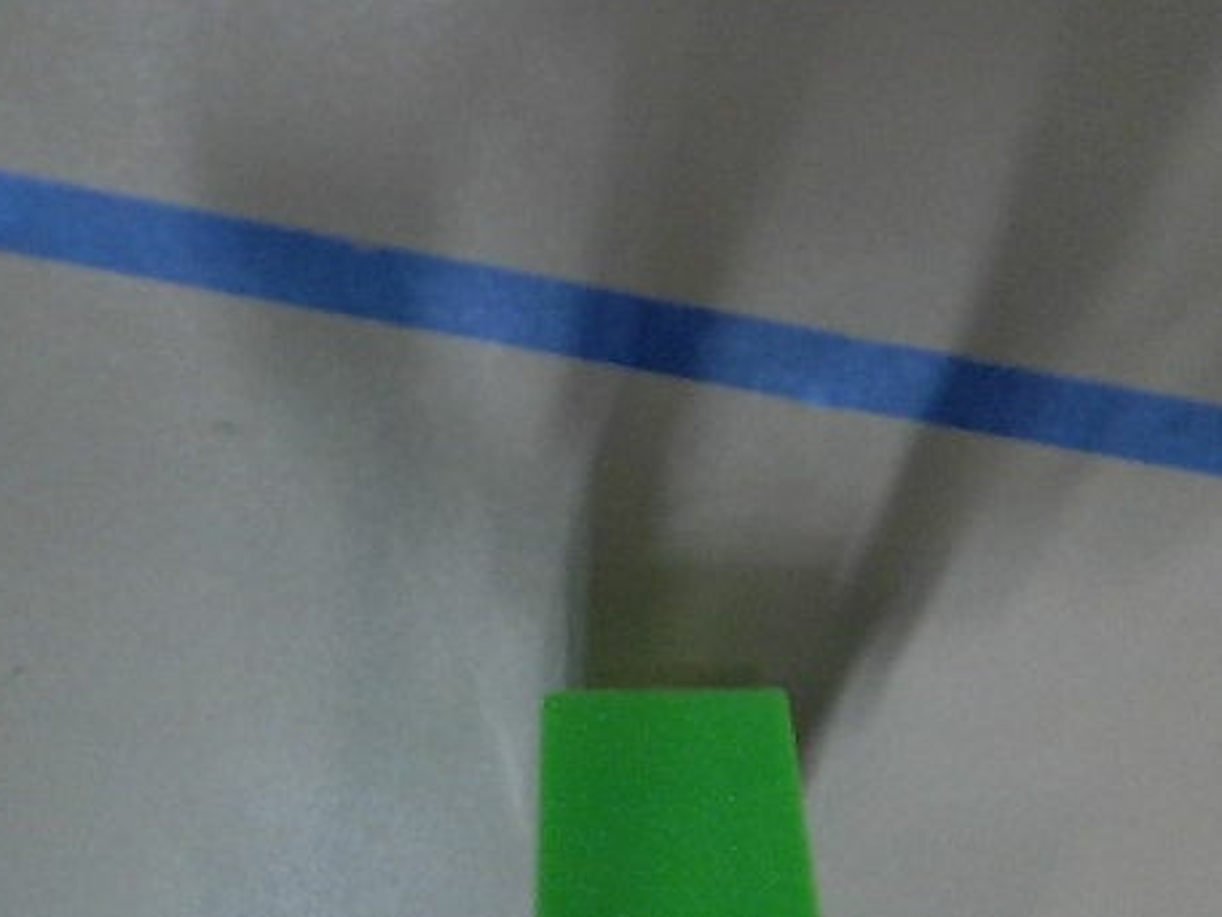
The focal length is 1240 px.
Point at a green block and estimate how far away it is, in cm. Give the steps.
Position in the image: (676, 888)
Opposite edges: (539, 866), (810, 866)
Span in the image = 810 - 539 = 271 px
Physical span: about 3.1 cm
Depth = focal length * physical span / span in the image = 1240 * 3.1 / 271 = 14.2 cm
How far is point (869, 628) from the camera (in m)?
0.169
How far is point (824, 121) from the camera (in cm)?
12.4
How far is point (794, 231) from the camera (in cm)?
13.1
